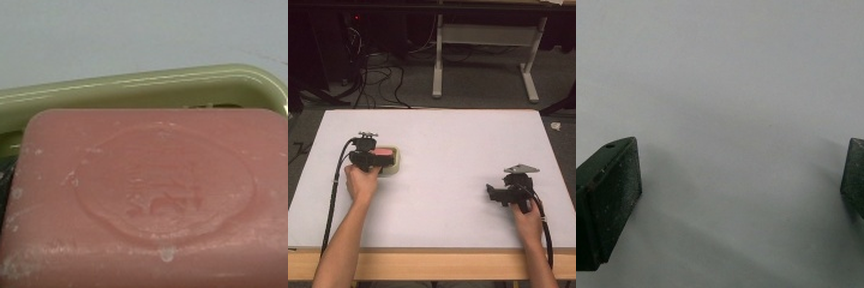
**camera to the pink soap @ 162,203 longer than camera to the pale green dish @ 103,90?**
no

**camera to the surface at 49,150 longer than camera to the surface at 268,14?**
no

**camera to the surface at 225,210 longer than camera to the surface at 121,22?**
no

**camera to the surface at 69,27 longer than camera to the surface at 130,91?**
yes

